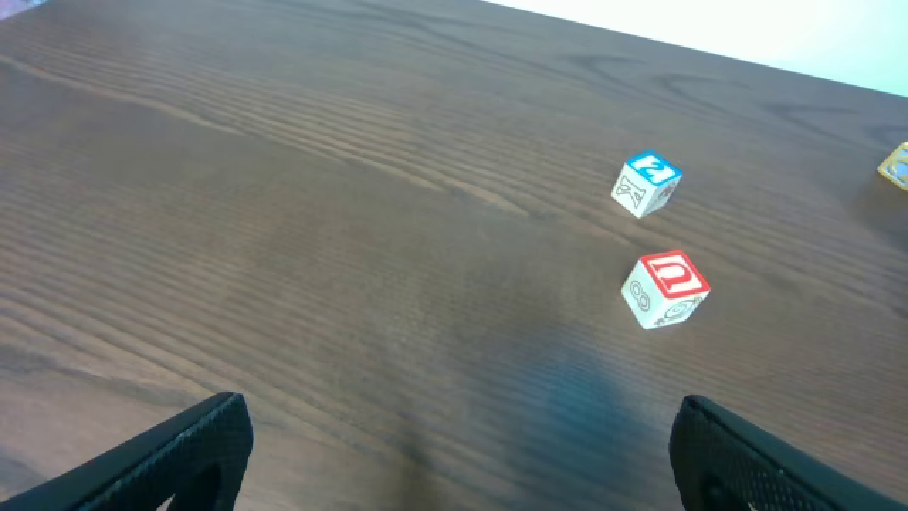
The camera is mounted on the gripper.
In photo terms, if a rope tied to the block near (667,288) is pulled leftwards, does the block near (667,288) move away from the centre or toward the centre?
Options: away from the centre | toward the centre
toward the centre
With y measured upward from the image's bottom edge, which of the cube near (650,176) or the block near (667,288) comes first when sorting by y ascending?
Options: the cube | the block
the block
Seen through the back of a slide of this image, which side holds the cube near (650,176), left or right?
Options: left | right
left
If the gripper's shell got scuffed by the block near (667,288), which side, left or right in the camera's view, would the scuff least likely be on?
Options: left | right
left
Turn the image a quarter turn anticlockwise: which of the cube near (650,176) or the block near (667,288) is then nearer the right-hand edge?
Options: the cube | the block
the block
